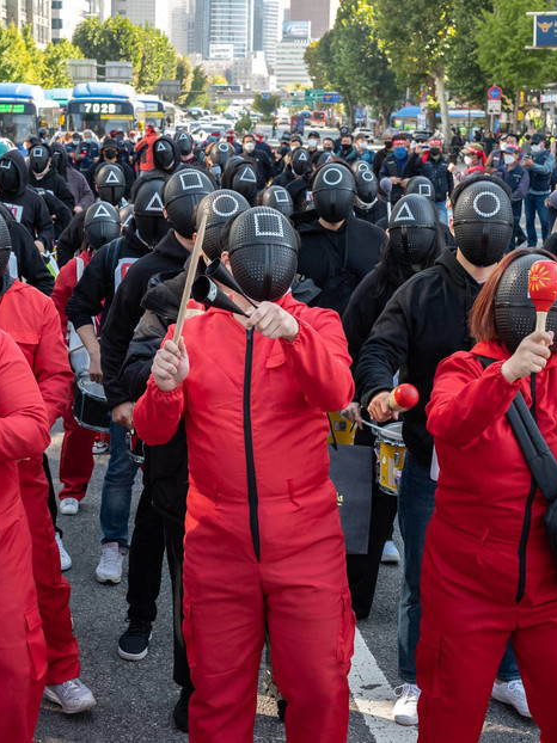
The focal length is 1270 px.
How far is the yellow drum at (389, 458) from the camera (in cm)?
497.3
